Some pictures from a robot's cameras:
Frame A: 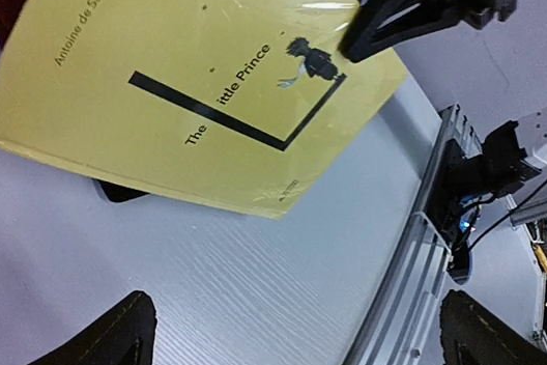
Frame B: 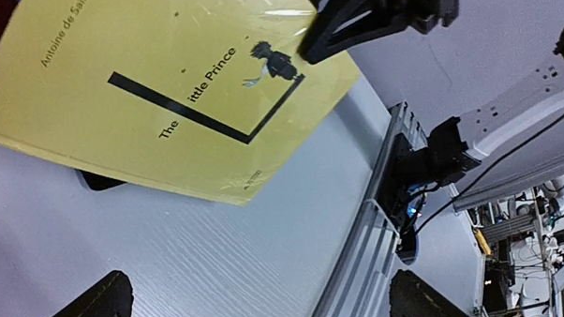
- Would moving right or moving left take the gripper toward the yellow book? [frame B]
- left
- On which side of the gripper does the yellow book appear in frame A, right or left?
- left
